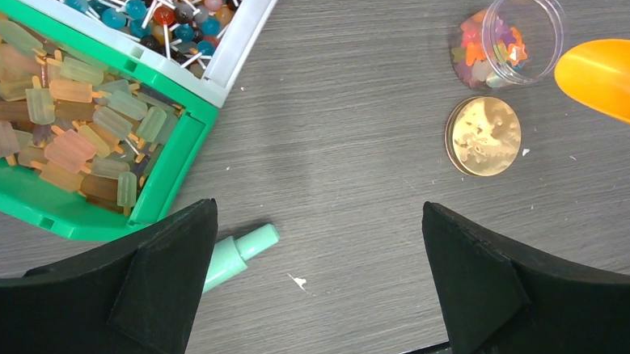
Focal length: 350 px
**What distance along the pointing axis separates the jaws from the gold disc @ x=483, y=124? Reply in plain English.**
The approach depth from the fingertips to the gold disc @ x=483, y=124 is about 179 millimeters.

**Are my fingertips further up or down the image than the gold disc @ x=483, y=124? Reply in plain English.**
In the image, the fingertips appear further down.

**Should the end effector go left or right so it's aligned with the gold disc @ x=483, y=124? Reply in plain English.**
From the hand's current position, the gold disc @ x=483, y=124 is to the right.

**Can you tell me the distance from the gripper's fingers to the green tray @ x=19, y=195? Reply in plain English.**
The green tray @ x=19, y=195 lies roughly 205 millimeters from the fingertips.

